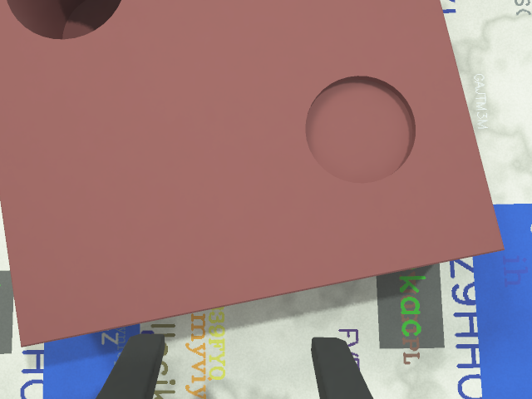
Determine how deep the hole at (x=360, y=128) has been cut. 0.003 m
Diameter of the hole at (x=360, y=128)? 0.034 m
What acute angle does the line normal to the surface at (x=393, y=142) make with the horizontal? 90°
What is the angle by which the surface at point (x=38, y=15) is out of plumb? 0°
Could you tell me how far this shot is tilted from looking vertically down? 6°
